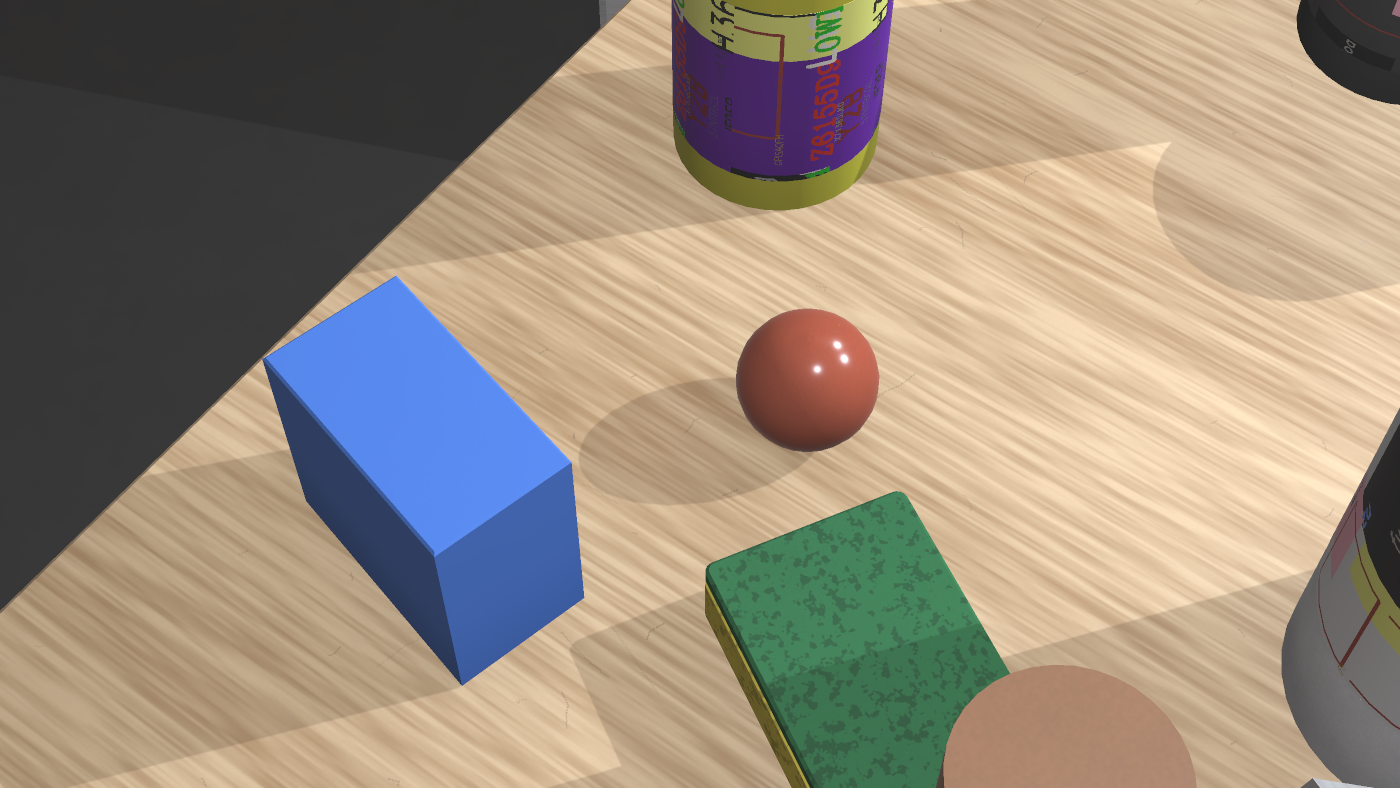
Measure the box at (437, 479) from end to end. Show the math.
Actual size ≈ 10.8 cm
Endpoints: (310, 329), (554, 618)
Size in pixels = √((554 − 310)² + (618 − 329)²) = 378 px
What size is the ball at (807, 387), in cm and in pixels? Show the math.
Actual size ≈ 4.2 cm
Endpoints: (807, 308), (807, 451)
Size in pixels = 451 − 308 = 143 px
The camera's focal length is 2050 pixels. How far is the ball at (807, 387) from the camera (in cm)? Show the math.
Distance = focal length × actual size / size in pixels = 2050 × 4.2 / 143 = 60.2 cm
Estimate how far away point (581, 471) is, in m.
0.62
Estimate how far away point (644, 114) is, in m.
0.70
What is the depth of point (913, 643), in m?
0.56
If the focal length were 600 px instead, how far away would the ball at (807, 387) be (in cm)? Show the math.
Distance = focal length × actual size / size in pixels = 600 × 4.2 / 143 = 17.6 cm
